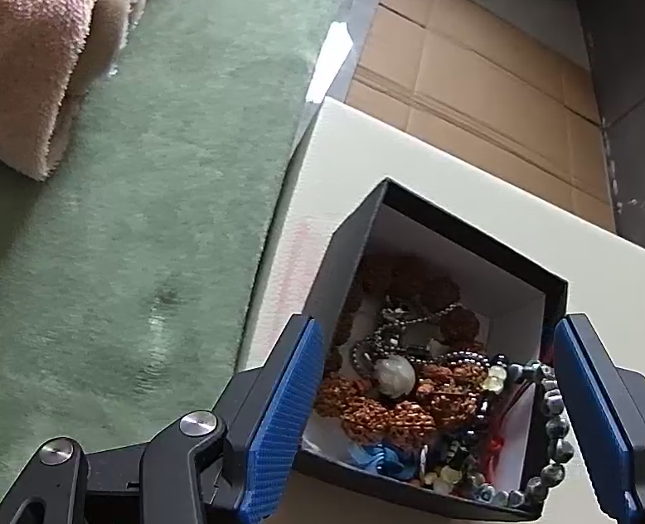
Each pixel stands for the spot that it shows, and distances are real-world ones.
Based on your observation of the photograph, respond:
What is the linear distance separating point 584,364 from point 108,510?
9.5cm

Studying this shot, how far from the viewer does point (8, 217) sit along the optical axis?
0.638 feet

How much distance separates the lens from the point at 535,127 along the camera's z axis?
3.475 feet

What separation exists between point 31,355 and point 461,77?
1.053 meters

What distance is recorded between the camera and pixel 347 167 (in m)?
0.272

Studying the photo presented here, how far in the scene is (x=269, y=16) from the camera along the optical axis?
29.5 centimetres

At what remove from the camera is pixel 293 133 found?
0.272 metres

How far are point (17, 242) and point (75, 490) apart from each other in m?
0.158

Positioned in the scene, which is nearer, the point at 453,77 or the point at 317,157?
the point at 317,157

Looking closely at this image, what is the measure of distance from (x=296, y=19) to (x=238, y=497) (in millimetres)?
299

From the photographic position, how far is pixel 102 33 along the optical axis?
0.640 ft

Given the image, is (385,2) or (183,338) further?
(385,2)

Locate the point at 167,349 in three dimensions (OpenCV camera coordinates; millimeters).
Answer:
(-66, 37, 205)

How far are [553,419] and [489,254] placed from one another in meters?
0.078

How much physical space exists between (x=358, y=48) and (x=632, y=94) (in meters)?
0.727

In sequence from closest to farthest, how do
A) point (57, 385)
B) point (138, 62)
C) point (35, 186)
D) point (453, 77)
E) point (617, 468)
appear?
point (617, 468)
point (57, 385)
point (35, 186)
point (138, 62)
point (453, 77)

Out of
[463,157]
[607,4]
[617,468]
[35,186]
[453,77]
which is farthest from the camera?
[607,4]

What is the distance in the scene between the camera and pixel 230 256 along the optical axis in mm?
233

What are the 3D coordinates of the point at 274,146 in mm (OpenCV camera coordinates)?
(-26, -60, 263)

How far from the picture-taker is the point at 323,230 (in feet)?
0.826

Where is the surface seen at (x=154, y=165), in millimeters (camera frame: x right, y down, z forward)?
(-81, -43, 231)

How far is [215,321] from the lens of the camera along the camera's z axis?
0.718ft

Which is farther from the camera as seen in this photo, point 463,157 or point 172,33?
point 463,157
